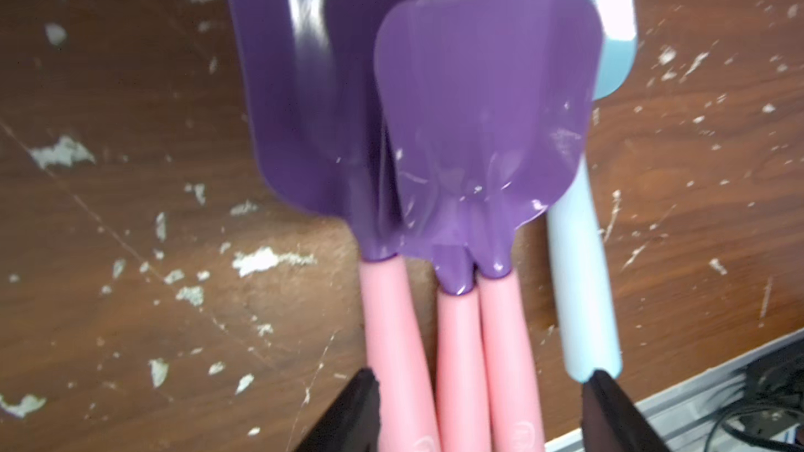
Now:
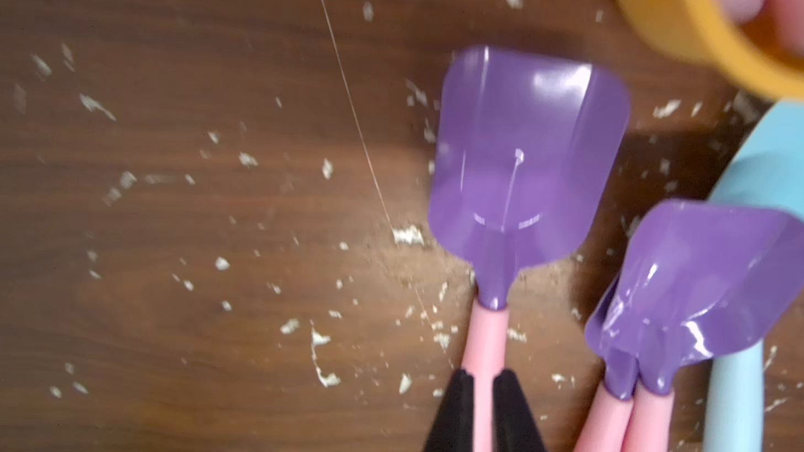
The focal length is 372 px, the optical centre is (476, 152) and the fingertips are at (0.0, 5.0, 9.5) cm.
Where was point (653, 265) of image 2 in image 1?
[419, 106]
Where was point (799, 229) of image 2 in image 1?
out of view
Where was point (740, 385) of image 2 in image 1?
[574, 235]
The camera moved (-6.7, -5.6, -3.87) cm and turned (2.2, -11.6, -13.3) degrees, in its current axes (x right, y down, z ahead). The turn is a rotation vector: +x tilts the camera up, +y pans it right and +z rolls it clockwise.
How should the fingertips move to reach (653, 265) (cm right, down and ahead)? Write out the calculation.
Same point in image 1: (419, 106)
Lens distortion: small
Without the rotation = (419, 106) rotated by (-2.2, 11.6, 13.3) degrees = (504, 118)
Disparity in x = 504 - 653 = -149 px
Pixels from centre = 504 - 476 = 28 px
Depth = (focal length * move right - pixels from centre * move ahead) / disparity = (372 * (-6.7) - 28 * (-3.87)) / (-149) = (-2492.4 - (-108.36)) / (-149) = -2384.04 / (-149) = 16.0 cm
Right of the camera ~ 7.6 cm
Down from the camera ~ 4.5 cm
Offset = (right, down, depth) - fingertips = (7.6, 4.5, 16.0) - (0.0, 5.0, 9.5) = (7.6, -0.5, 6.5) cm
If I closed now, would that point be between the fingertips? no
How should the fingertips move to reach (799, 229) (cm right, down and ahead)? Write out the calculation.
Same point in image 1: out of view, so can't triangulate
Estimated depth ~ 14.0 cm
Right of the camera ~ 12.2 cm
Down from the camera ~ 2.7 cm
Offset = (right, down, depth) - fingertips = (12.2, 2.7, 14.0) - (0.0, 5.0, 9.5) = (12.2, -2.3, 4.5) cm
If I closed now, would that point be between the fingertips? no
